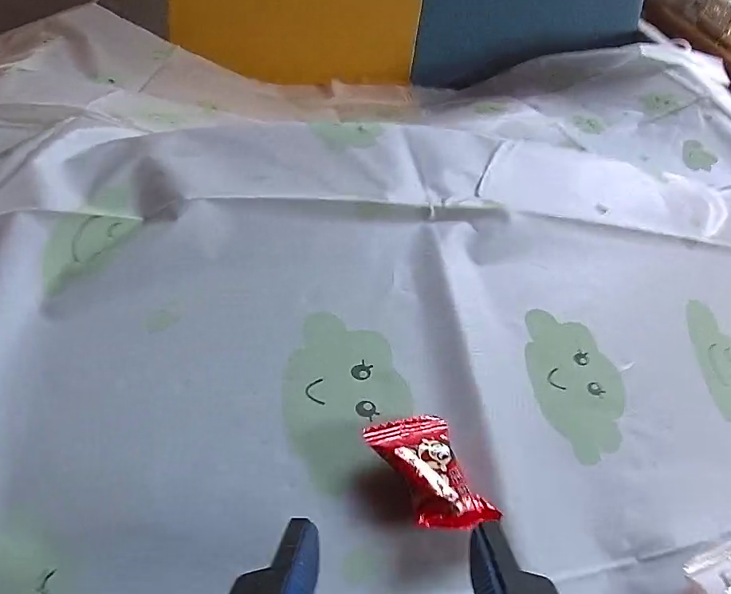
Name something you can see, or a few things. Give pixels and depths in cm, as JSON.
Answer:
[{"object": "small red candy packet", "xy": [432, 473], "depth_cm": 13.6}]

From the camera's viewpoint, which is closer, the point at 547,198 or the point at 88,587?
the point at 88,587

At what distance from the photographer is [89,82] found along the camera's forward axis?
38.7cm

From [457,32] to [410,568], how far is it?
74.8cm

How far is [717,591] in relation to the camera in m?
0.12

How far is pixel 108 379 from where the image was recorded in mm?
155

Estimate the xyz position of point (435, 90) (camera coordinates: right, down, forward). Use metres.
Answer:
(0.103, -0.328, 0.715)

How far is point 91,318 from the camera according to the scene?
17.0 cm

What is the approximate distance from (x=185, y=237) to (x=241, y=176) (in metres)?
0.05

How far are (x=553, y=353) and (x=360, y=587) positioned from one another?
0.12 metres

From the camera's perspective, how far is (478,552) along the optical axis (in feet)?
0.32

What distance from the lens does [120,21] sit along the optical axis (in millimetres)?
543

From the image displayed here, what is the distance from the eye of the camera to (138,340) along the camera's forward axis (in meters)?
0.17

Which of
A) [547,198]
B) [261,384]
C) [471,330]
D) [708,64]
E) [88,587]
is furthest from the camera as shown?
[708,64]

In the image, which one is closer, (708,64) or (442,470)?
(442,470)

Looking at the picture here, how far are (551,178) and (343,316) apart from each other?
0.16m

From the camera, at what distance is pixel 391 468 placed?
0.487ft

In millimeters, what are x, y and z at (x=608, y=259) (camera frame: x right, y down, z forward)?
(122, -24, 228)
